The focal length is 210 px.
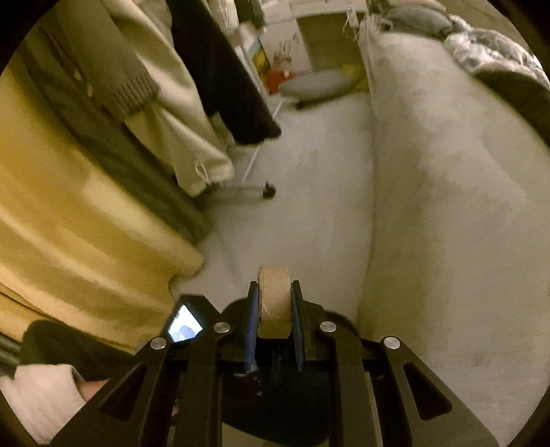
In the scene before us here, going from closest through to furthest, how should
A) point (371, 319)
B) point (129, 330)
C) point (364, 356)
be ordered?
1. point (364, 356)
2. point (371, 319)
3. point (129, 330)

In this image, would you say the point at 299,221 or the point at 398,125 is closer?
the point at 398,125

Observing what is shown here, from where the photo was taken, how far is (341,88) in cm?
97.6

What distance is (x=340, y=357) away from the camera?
5.9cm

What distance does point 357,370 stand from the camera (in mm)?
52

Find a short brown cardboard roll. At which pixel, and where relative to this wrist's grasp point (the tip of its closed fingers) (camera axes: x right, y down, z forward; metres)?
(273,303), offset (-0.002, 0.000, -0.024)

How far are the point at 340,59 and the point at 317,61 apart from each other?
0.580ft

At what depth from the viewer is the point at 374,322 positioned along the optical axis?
23.5 centimetres

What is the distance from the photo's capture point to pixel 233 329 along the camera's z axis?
78 millimetres

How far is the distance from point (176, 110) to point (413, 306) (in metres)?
0.473

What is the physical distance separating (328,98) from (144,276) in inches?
49.34

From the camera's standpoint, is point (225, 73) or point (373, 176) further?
point (373, 176)

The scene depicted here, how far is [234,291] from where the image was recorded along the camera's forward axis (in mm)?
645

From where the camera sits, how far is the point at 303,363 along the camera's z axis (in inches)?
2.51

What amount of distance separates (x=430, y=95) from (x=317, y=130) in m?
0.729

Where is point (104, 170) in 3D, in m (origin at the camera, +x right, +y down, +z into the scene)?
(-0.407, -0.147, 0.367)

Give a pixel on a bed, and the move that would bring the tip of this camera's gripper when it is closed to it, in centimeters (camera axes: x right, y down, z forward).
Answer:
(446, 172), offset (17.9, -9.9, 3.1)

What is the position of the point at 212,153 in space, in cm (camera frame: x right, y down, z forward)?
(-13.9, -17.3, 43.1)

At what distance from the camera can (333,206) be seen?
677 mm
